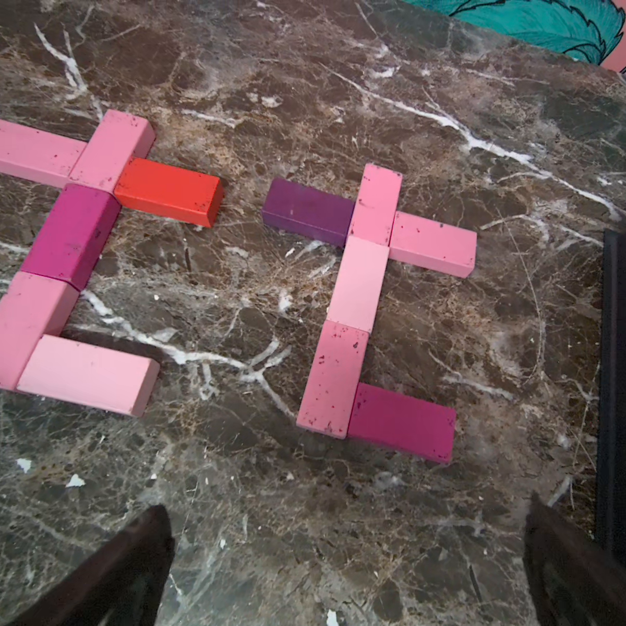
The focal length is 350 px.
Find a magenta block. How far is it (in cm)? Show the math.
Location: (63, 257)
Opposite edges: (52, 278), (94, 188)
Size in the image = √((94 - 52)² + (278 - 188)²) = 99 px
Real size ≈ 5.9 cm
Distance = focal length × real size / size in the image = 350 × 5.9 / 99 = 20.9 cm
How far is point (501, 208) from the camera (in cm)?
28.0
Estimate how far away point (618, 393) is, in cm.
23.0
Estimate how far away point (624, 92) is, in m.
0.347
